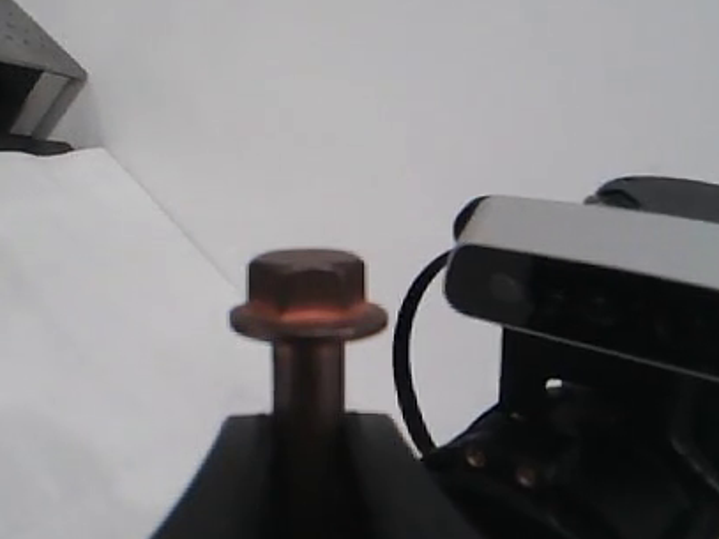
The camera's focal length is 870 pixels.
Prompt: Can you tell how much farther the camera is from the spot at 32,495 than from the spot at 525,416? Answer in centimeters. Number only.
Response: 23.6

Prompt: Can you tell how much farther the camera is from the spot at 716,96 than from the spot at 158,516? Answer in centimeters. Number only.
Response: 16.6

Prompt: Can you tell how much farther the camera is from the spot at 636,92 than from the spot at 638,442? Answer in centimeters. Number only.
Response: 48.0

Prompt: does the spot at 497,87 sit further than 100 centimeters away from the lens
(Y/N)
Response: N

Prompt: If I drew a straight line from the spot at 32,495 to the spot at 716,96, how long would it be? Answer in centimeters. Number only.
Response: 53.7

